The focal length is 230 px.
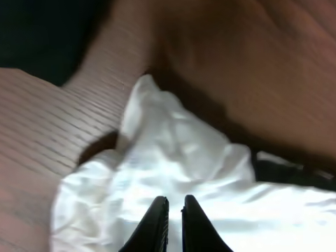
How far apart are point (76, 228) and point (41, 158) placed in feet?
0.22

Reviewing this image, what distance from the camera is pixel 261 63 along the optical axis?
0.551ft

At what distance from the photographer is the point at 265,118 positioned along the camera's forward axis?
0.593 feet

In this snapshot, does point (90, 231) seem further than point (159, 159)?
Yes

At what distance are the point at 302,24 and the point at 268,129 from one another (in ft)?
0.26

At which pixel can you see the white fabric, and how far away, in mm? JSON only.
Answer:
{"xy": [176, 154], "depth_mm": 169}

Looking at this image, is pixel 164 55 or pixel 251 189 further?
pixel 251 189

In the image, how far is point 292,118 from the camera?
7.20 inches

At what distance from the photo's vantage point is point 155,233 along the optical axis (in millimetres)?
63

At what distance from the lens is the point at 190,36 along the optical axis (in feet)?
0.52

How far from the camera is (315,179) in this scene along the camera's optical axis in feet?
0.63

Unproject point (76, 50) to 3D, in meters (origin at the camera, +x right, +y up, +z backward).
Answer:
(-0.061, 0.050, -0.151)

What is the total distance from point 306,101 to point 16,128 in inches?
8.79

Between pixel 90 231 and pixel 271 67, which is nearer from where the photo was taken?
pixel 271 67

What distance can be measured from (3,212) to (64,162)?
0.224 feet

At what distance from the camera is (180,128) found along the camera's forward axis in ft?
0.56

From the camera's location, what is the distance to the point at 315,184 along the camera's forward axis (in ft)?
0.62

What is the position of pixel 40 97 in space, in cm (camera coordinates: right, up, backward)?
(-9.0, 2.0, -16.1)
